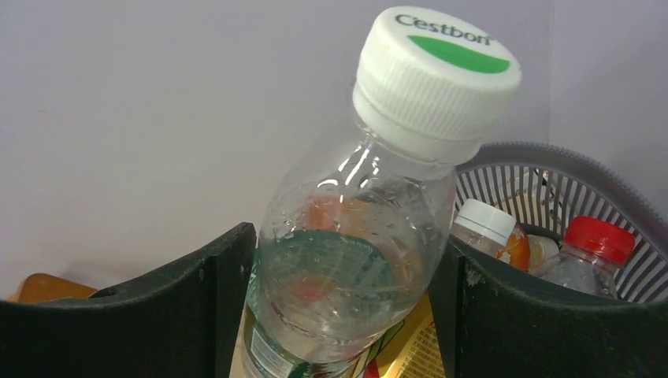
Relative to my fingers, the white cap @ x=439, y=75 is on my right.
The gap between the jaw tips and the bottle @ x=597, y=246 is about 15 centimeters.
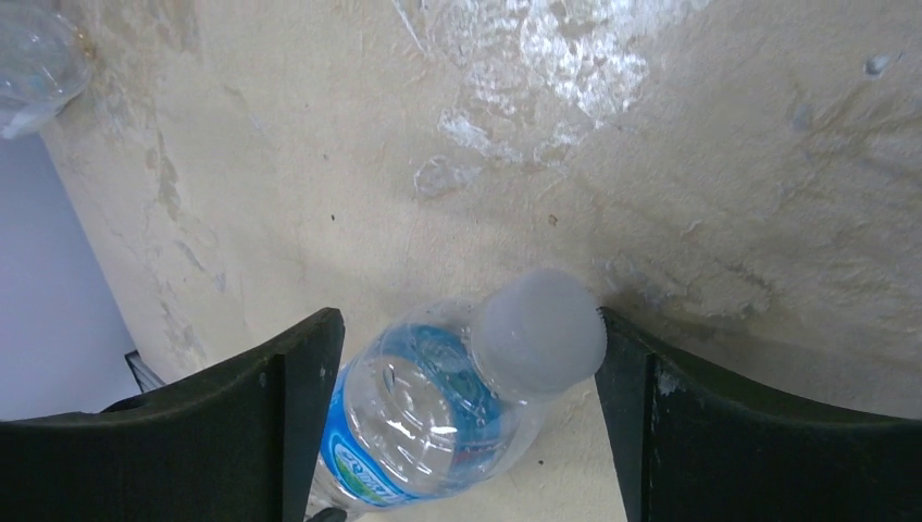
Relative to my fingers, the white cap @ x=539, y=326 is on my right.
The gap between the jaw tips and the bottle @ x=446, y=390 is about 2 centimeters.
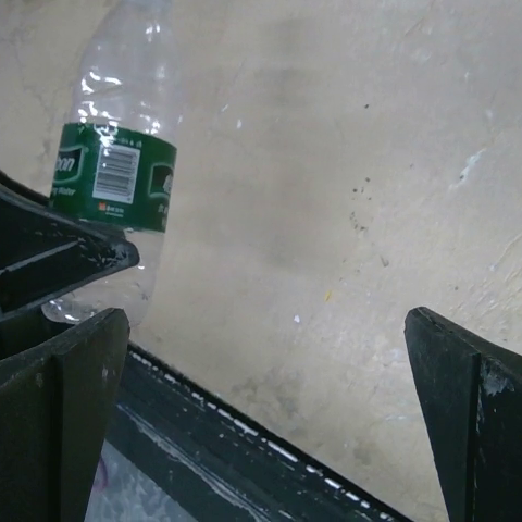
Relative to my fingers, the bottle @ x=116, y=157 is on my left.
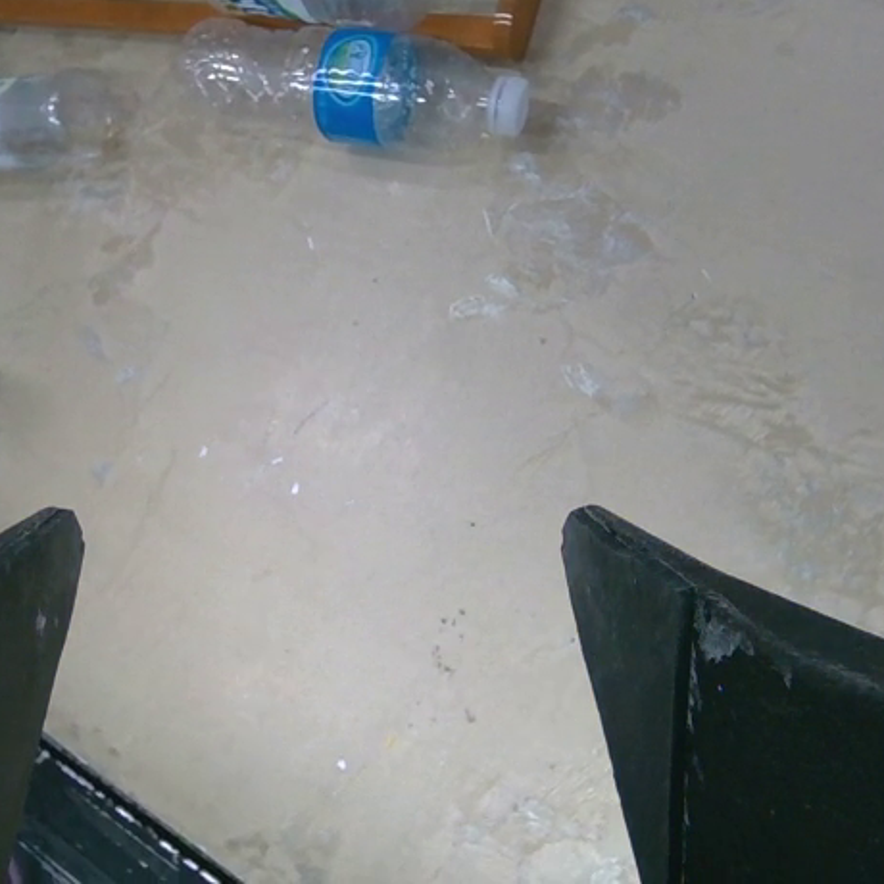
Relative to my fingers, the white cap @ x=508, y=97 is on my right.
